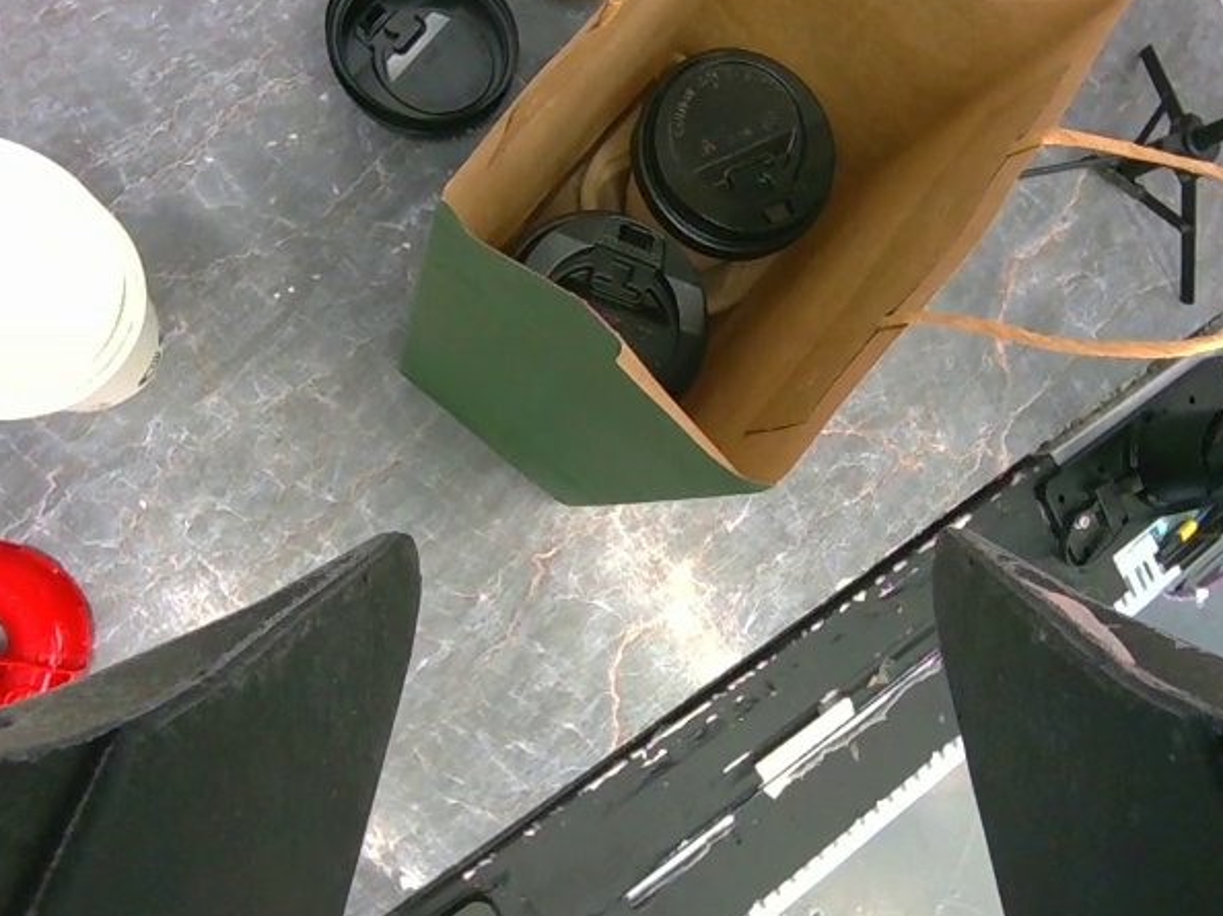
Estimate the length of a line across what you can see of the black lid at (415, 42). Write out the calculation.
True size ≈ 9.2 cm
Endpoints: (328, 42), (517, 42)
Size in the image = 517 - 328 = 189 px
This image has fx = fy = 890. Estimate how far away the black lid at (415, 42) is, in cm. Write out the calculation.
Distance = focal length · true size / size in the image = 890 · 9.2 / 189 = 43.3 cm
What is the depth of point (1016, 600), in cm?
11.1
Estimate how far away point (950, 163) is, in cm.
31.0
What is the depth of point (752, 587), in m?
0.513
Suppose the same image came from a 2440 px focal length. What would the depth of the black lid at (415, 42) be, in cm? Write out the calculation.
Distance = focal length · true size / size in the image = 2440 · 9.2 / 189 = 118.8 cm
